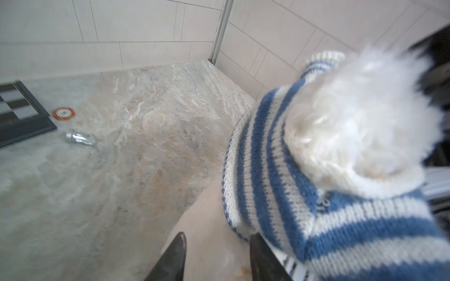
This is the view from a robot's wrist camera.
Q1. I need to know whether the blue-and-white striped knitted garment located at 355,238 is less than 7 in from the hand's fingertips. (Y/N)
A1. Y.

